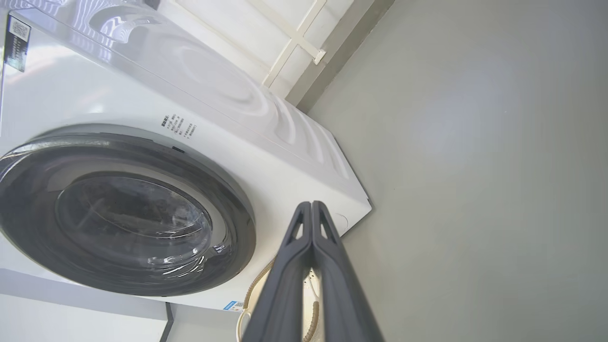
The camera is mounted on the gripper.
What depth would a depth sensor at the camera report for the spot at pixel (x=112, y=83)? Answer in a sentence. The distance from the camera to the spot at pixel (x=112, y=83) is 30.3 cm.
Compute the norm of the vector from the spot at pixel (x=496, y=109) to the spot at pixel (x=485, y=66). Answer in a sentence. The real-world distance between the spot at pixel (x=496, y=109) and the spot at pixel (x=485, y=66) is approximately 12.5 cm.
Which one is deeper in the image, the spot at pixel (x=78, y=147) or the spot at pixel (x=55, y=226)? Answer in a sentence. Between the spot at pixel (x=55, y=226) and the spot at pixel (x=78, y=147), the object deeper in the scene is the spot at pixel (x=55, y=226).
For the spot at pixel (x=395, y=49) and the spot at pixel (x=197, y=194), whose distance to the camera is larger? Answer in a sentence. Looking at the spot at pixel (x=395, y=49) and the spot at pixel (x=197, y=194), the one further back is the spot at pixel (x=395, y=49).
